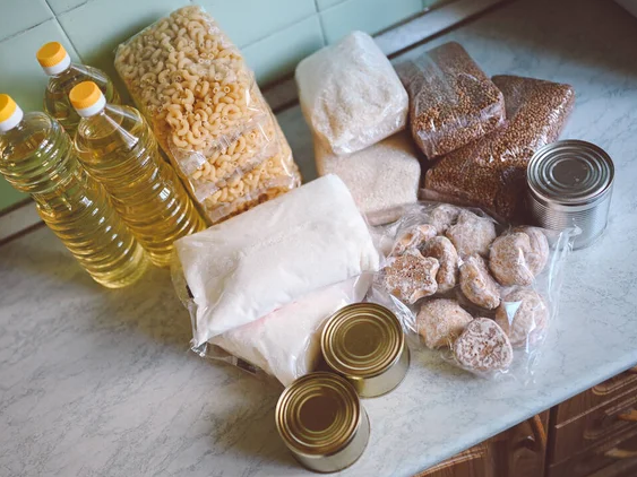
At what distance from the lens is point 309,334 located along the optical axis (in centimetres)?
98

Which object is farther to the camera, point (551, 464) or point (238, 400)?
point (551, 464)

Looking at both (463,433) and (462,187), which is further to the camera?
(462,187)

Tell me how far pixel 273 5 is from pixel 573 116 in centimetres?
59

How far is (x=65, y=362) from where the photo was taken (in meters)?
1.13

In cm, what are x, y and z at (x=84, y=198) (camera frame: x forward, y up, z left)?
(109, 7, 38)

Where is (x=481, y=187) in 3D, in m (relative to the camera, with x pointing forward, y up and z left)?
(1.08, 0.08, -0.27)

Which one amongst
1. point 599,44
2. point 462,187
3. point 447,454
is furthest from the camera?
point 599,44

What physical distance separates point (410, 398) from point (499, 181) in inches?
14.9

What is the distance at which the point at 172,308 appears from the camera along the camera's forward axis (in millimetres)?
1157

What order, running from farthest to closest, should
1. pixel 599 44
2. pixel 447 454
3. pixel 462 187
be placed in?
pixel 599 44
pixel 462 187
pixel 447 454

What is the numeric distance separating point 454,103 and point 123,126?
0.54 m

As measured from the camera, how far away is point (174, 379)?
1069 millimetres

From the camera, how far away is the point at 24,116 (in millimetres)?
1004

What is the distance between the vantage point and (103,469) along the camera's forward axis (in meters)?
1.00

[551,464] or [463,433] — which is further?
[551,464]

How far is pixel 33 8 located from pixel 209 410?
0.70m

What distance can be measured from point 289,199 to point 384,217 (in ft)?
0.58

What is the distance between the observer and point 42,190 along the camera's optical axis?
3.39ft

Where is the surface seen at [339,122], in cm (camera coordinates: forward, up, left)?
(111, 20, -4)

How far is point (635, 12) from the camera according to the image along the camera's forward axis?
127 centimetres

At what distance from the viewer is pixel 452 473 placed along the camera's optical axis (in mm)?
1028

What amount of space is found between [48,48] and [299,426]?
68cm
